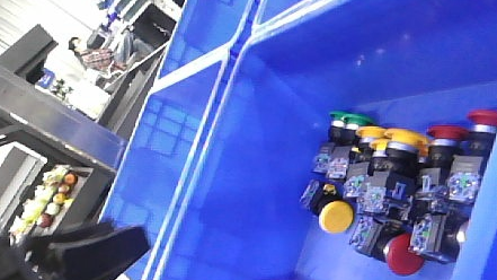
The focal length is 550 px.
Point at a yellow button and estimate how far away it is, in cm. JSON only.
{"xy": [338, 215], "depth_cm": 57.2}
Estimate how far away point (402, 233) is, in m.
0.485
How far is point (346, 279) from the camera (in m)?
0.555
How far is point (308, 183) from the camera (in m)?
0.653
